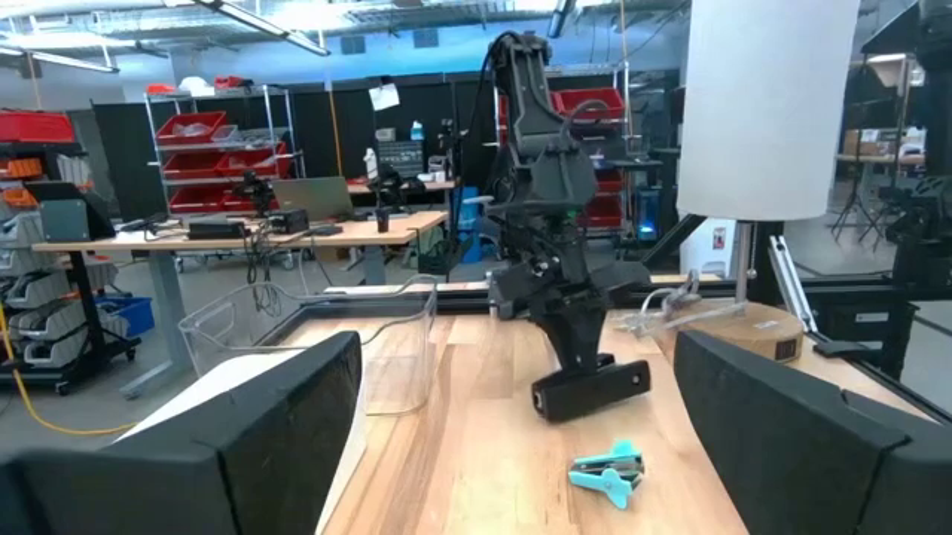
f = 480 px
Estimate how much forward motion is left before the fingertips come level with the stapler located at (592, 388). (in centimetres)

roughly 31.3 cm

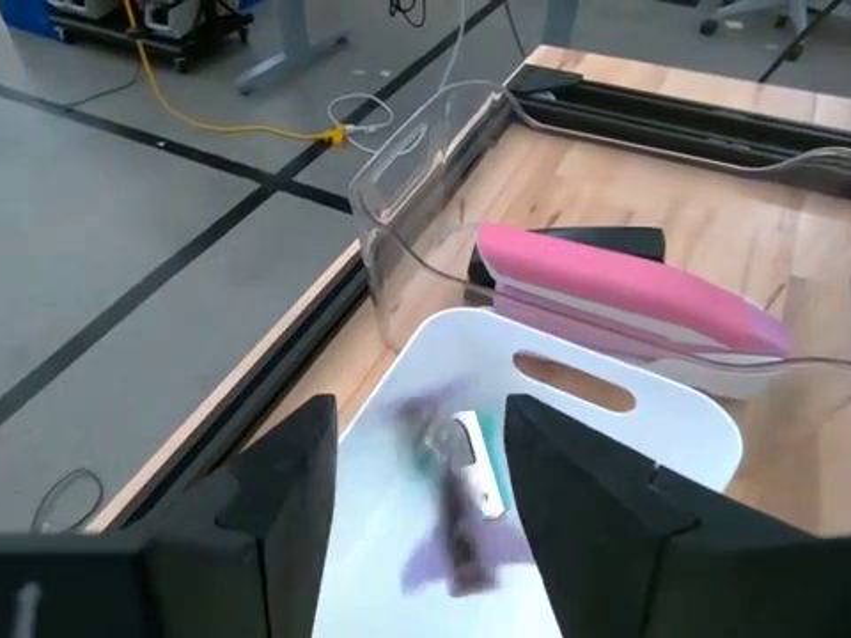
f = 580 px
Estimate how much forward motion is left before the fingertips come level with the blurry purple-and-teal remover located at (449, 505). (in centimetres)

roughly 14.1 cm

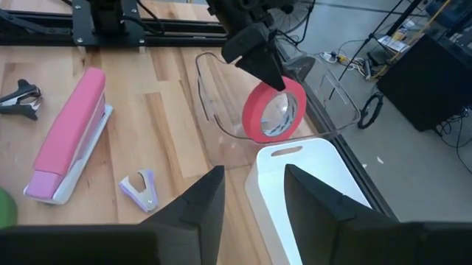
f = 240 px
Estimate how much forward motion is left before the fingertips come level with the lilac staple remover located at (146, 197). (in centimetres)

roughly 17.0 cm

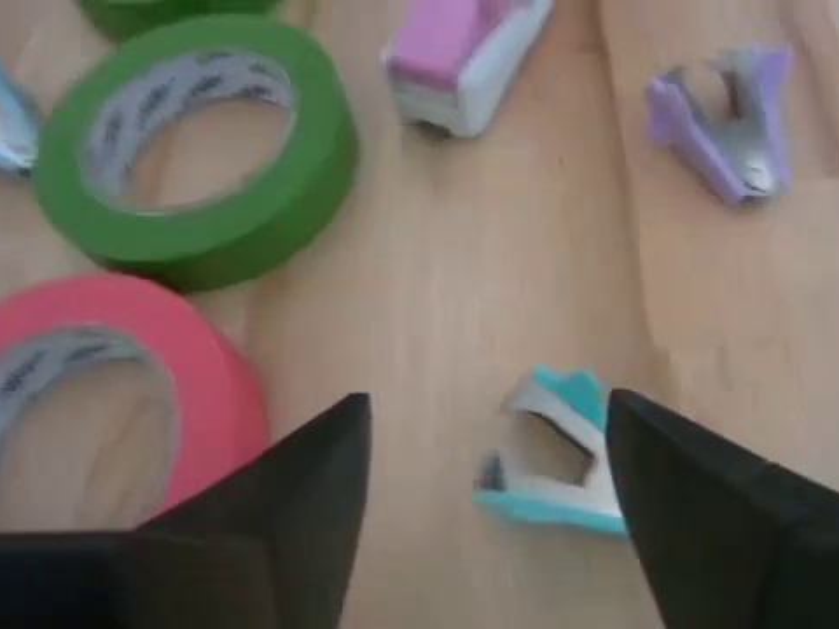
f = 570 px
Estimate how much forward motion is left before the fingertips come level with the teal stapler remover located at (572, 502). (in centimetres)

roughly 2.9 cm

